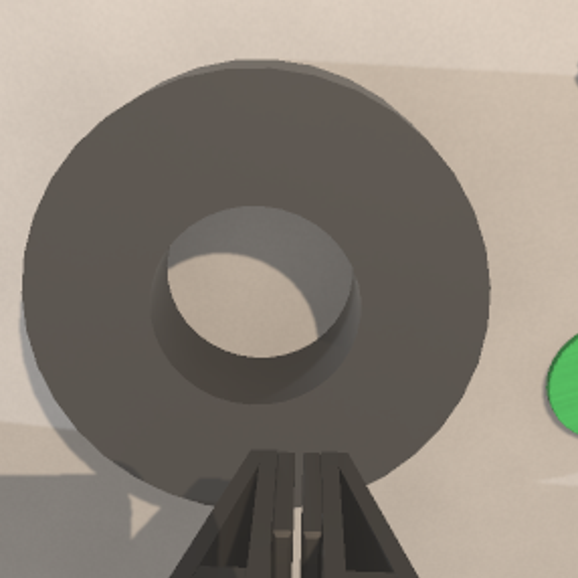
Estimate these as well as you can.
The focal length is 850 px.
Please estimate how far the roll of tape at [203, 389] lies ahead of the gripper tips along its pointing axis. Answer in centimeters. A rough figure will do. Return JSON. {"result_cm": 3}
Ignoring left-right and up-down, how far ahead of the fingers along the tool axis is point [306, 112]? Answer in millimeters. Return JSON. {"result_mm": 27}
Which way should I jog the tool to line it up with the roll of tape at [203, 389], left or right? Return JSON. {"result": "left"}
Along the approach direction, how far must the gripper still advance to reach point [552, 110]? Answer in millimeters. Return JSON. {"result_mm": 47}
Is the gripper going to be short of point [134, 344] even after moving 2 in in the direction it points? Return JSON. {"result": false}
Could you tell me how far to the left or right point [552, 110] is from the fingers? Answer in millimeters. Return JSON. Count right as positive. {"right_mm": 40}
